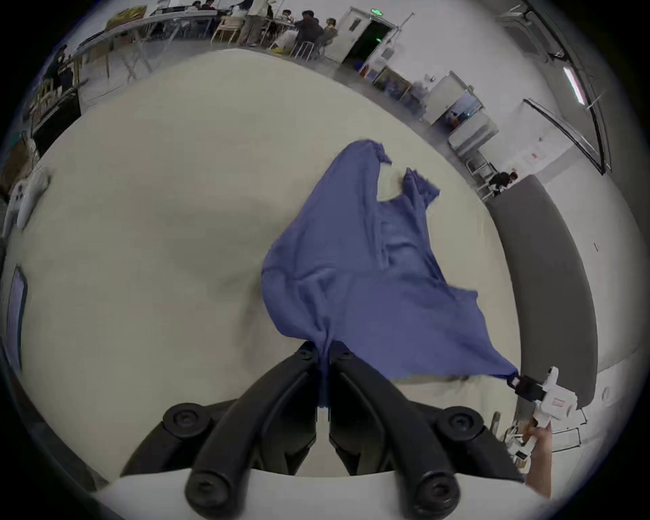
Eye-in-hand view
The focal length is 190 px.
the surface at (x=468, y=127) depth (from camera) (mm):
4024
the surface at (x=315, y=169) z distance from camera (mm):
319
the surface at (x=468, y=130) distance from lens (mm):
4041
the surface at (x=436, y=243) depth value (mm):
420
